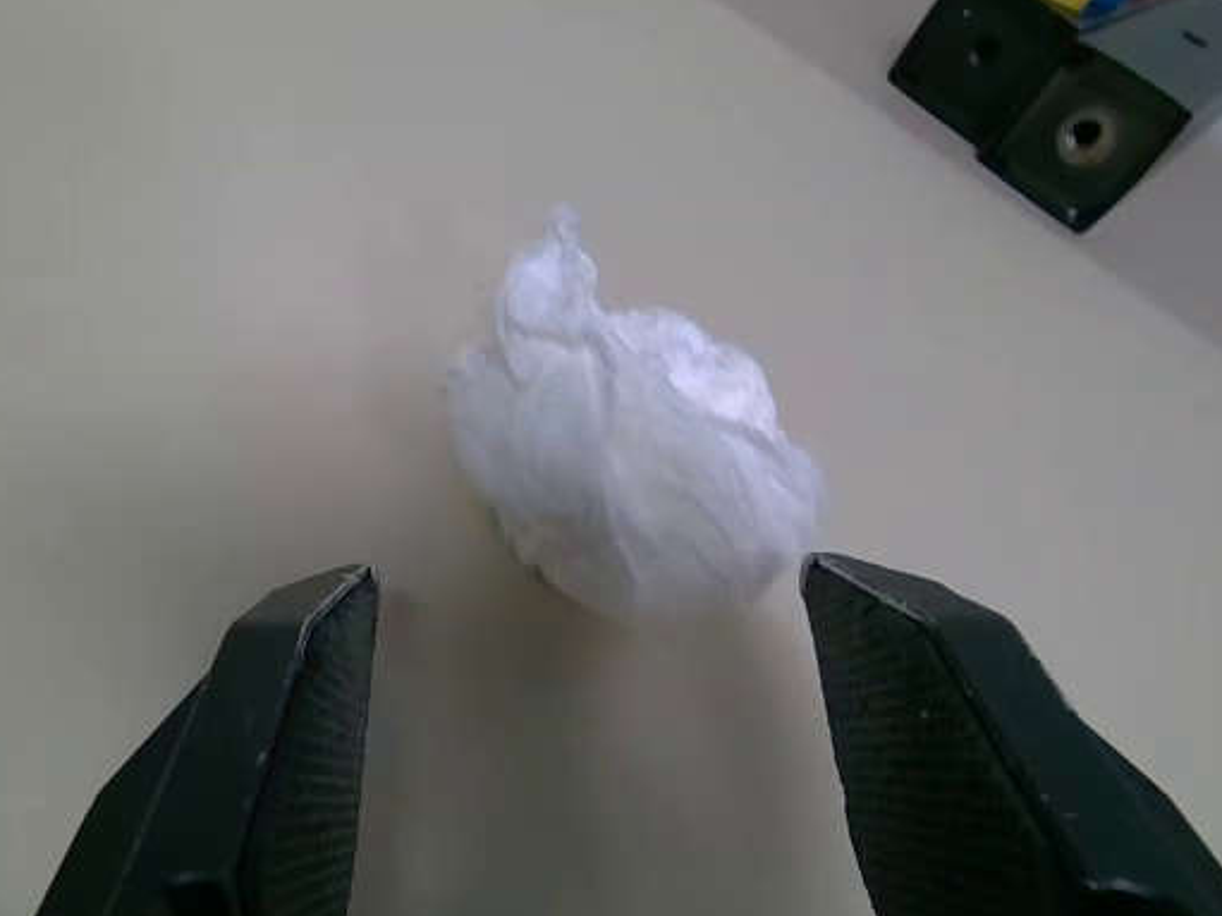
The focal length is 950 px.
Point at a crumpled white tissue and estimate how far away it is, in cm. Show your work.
Location: (630, 450)
Edge pixels: (482, 337), (780, 574)
Size in the image = sqrt((780 - 482)^2 + (574 - 337)^2) = 381 px
Actual size ≈ 4.3 cm
Distance = focal length * actual size / size in the image = 950 * 4.3 / 381 = 10.7 cm
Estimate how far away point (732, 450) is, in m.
0.10
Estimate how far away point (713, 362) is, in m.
0.11
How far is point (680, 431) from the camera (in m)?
0.10
